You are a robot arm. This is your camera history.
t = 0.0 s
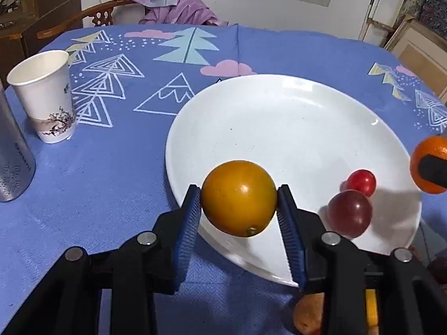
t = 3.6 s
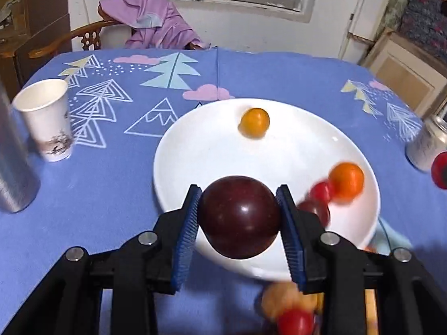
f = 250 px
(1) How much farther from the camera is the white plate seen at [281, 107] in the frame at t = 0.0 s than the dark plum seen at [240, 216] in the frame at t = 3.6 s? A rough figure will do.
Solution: 21 centimetres
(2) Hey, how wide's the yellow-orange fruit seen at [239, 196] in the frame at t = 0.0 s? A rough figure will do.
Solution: 3 centimetres
